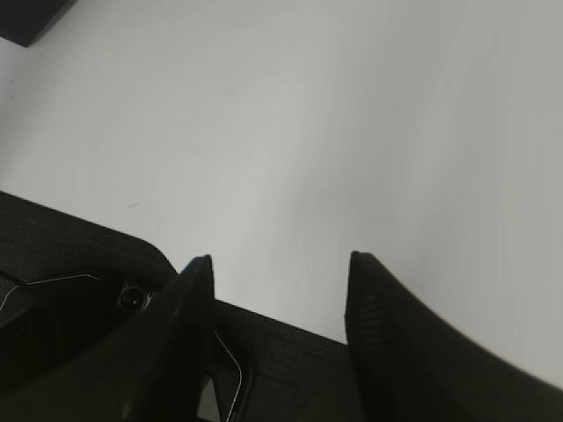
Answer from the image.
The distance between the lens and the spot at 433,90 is 0.37 m.
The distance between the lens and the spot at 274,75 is 0.38 m.
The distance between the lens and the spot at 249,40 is 0.38 m.
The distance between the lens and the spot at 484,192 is 0.35 m.
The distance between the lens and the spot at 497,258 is 0.34 m.
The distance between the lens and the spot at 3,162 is 0.36 m.
